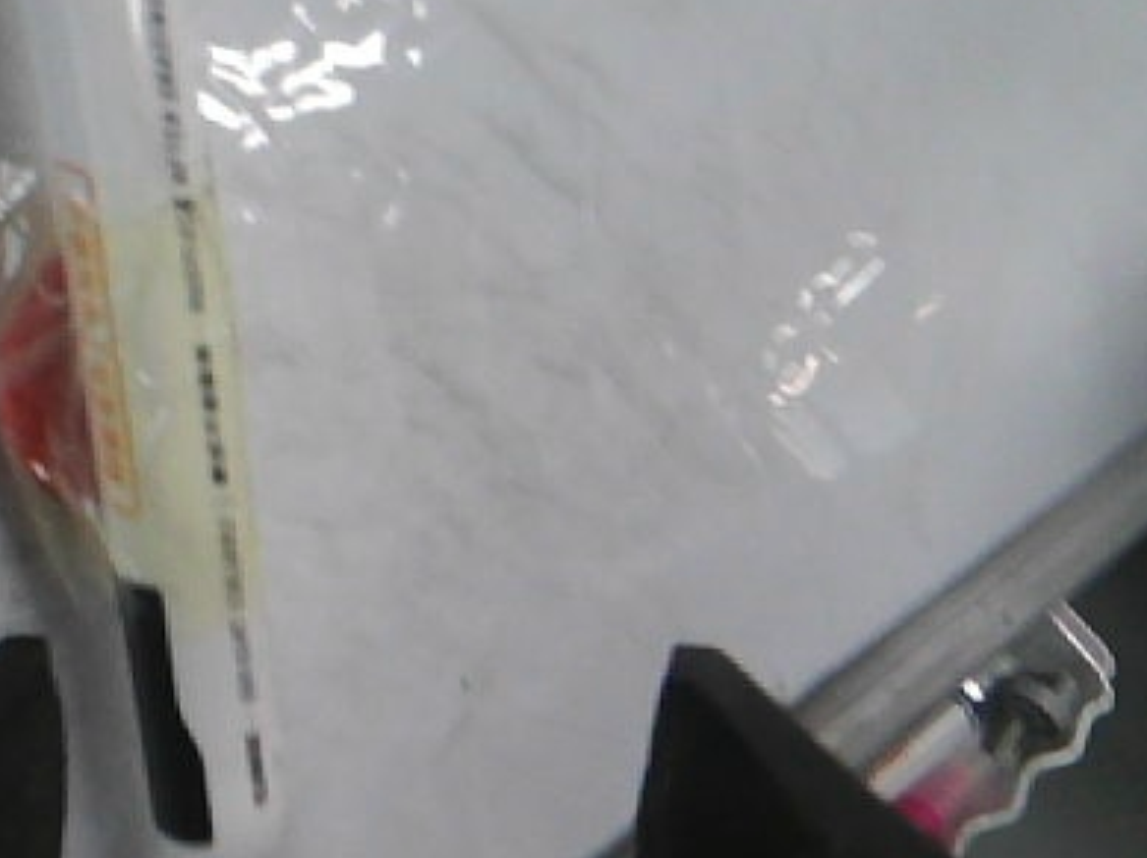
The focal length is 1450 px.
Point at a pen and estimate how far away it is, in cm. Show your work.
Pixel: (145, 272)
Opposite edges: (83, 385), (237, 361)
Apparent span = √((237 - 83)² + (385 - 361)²) = 156 px
Actual span ≈ 1.5 cm
Depth = focal length × actual span / apparent span = 1450 × 1.5 / 156 = 13.9 cm
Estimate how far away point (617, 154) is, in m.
0.22
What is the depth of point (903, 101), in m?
0.27
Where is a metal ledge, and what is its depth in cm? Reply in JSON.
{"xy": [1074, 538], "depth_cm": 32.2}
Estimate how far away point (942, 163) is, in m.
0.28
